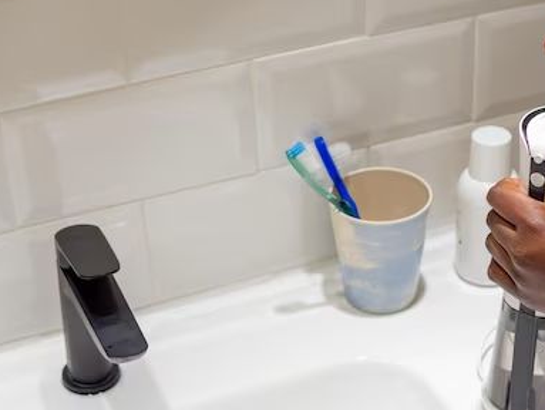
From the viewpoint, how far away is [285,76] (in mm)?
882

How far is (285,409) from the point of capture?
879mm

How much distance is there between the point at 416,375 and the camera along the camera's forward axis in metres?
0.87

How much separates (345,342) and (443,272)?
0.13 meters

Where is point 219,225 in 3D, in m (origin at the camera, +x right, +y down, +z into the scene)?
(-0.04, 0.02, 0.92)

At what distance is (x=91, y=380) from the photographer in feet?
2.83

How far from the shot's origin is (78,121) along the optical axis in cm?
83

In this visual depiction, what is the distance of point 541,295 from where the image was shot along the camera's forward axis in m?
0.73

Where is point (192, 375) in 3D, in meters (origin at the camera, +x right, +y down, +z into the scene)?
(-0.06, 0.14, 0.88)

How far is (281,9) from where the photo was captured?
854 mm

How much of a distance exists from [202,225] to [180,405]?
0.15 m

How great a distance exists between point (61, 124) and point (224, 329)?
0.22m

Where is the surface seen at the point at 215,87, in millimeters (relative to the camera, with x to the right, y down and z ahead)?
(-45, -93, 864)

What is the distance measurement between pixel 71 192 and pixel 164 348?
0.15 m

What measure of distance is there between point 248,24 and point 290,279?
0.80ft

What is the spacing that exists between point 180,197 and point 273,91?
116mm

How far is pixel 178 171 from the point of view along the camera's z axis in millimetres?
885

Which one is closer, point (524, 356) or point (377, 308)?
point (524, 356)

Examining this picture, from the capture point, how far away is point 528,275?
28.6 inches
